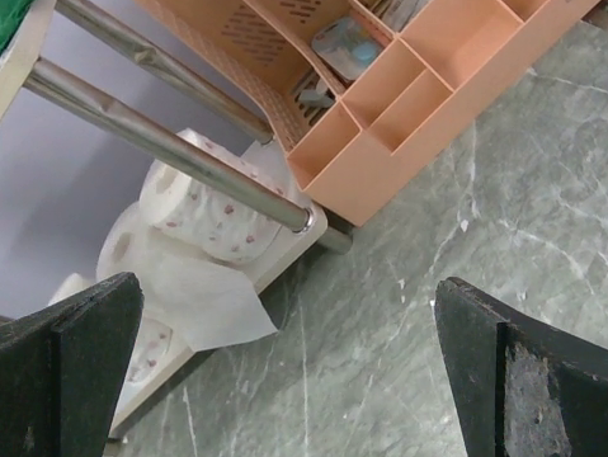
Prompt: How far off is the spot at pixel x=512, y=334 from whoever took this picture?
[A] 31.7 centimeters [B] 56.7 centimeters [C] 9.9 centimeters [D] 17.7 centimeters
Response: [C]

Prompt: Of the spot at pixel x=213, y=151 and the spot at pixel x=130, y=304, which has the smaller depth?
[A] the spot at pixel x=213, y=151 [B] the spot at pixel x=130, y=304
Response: [B]

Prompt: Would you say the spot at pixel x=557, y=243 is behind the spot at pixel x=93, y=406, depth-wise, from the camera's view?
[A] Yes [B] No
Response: [A]

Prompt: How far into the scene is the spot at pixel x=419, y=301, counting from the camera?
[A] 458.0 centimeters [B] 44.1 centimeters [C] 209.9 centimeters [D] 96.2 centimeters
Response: [B]

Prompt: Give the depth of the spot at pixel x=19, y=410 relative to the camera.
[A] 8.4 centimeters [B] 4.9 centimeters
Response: [A]

